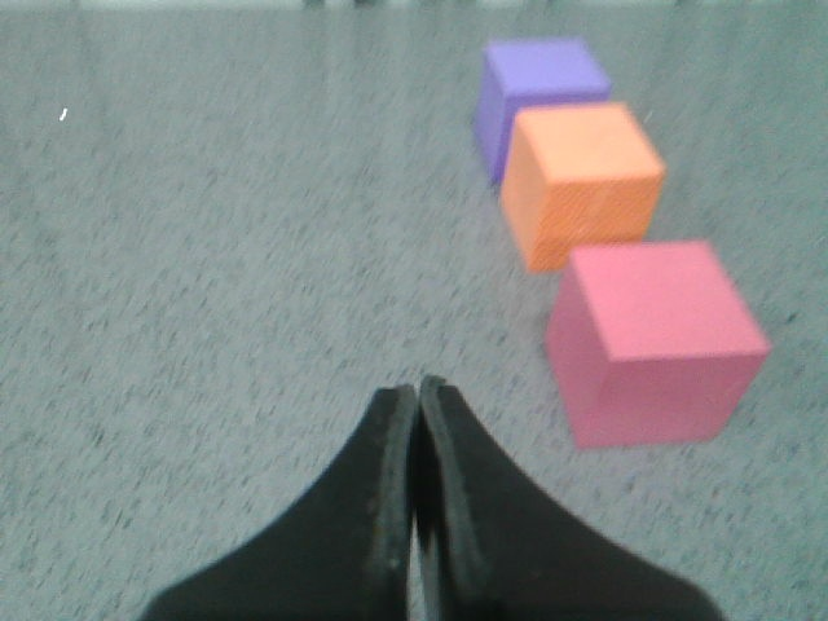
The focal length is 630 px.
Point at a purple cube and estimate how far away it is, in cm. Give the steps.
Position in the image: (531, 71)
Endpoints: (475, 126), (585, 43)
Apparent size = sqrt((585 - 475)^2 + (126 - 43)^2) = 138 px
Physical size: about 8.5 cm
Depth = focal length * physical size / apparent size = 630 * 8.5 / 138 = 38.8 cm
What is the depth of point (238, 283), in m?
0.33
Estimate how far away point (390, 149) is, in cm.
42.4
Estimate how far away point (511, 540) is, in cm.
6.9
